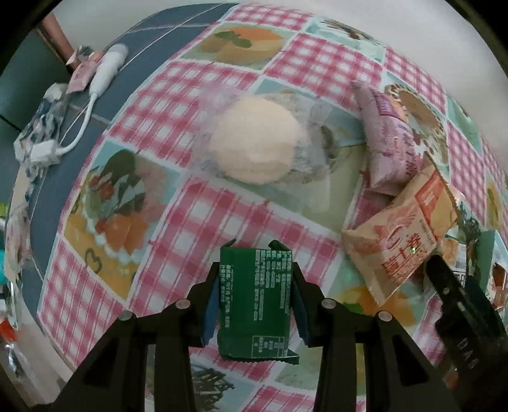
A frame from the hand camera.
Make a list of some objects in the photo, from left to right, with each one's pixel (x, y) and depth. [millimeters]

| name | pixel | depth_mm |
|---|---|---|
| orange snack packet | [386, 249] | 95 |
| pink snack packet | [394, 160] | 104 |

